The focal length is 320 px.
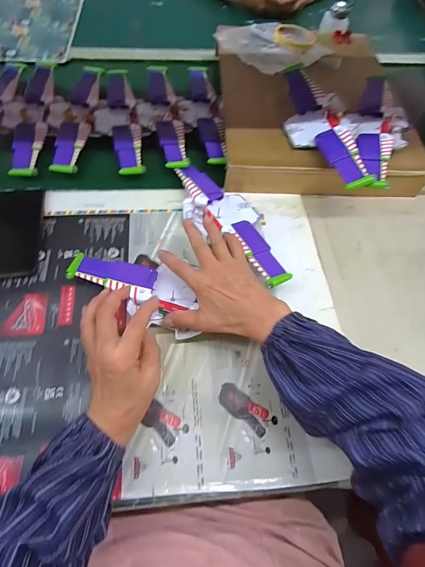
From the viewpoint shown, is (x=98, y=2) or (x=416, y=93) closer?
(x=98, y=2)

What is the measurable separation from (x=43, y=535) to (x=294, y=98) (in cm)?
69.4

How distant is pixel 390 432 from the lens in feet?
0.973

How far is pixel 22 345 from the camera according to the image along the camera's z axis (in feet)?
1.358

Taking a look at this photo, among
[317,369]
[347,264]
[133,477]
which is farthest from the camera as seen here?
[347,264]

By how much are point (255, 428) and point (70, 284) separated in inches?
12.14

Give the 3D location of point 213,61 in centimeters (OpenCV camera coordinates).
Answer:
(0.1, -51.3, 70.7)

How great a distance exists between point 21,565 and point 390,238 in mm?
602

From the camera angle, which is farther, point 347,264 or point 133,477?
point 347,264

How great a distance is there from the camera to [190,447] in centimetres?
38.8

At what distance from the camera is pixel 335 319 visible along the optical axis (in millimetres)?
474

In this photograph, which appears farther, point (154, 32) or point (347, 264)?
point (154, 32)

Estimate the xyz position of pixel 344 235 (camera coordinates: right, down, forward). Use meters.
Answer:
(0.217, -0.082, 0.538)

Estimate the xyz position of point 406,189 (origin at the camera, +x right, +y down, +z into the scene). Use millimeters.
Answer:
(327, -161, 545)

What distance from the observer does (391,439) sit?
0.294 meters

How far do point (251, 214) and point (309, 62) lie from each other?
401mm

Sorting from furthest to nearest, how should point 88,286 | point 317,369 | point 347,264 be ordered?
1. point 347,264
2. point 88,286
3. point 317,369

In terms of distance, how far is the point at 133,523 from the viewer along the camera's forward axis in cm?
40.6

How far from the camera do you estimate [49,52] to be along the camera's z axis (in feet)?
2.250

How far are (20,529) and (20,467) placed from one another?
0.083 m

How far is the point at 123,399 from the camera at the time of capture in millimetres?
338

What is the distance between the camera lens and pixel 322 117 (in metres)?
0.527

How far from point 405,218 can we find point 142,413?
1.708 ft
